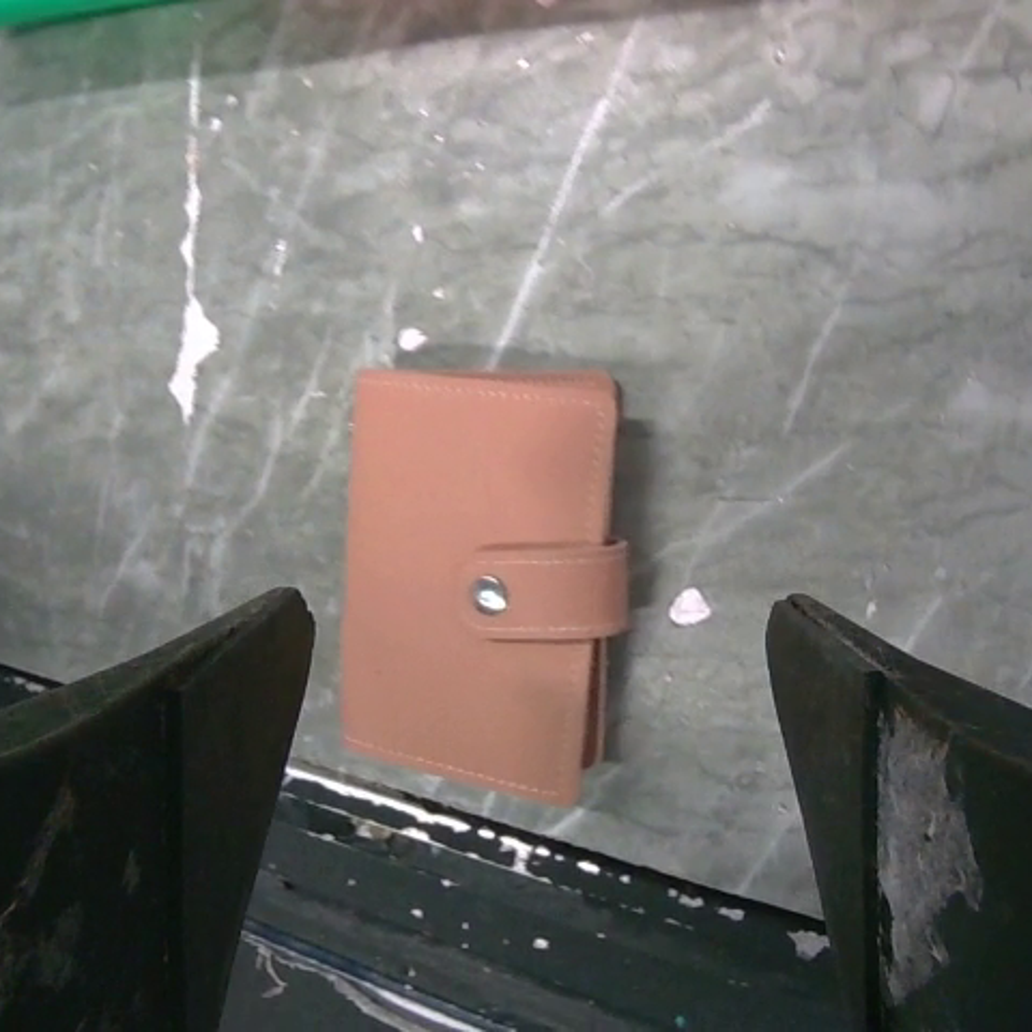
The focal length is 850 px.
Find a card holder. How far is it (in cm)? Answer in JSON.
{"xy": [484, 570], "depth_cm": 20.8}
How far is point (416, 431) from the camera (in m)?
0.22
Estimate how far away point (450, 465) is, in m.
0.21
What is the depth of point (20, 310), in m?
0.30
